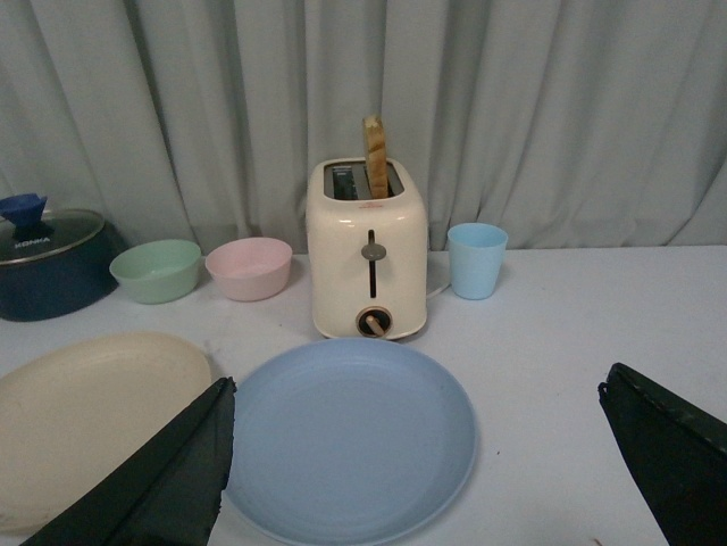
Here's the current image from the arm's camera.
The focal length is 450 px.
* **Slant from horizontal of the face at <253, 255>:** 64°
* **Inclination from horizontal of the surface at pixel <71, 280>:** 86°
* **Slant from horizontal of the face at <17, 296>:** 82°
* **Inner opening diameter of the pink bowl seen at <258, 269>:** 11.4 centimeters
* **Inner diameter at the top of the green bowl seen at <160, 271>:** 11.1 centimeters
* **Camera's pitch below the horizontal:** 29°
